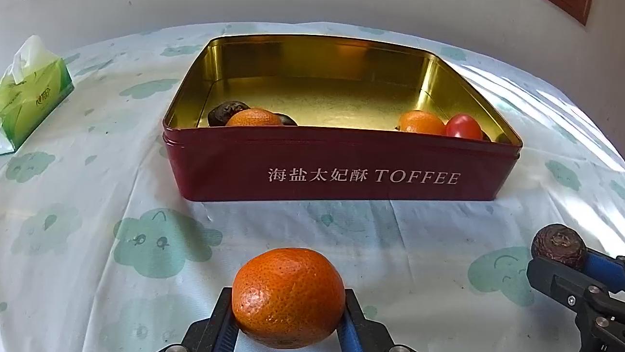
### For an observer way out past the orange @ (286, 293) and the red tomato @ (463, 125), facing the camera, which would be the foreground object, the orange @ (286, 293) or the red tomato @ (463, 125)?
The red tomato.

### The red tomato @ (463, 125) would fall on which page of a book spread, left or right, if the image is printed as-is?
Right.

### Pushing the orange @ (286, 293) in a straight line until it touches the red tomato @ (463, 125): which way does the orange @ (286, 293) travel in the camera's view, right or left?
Right.

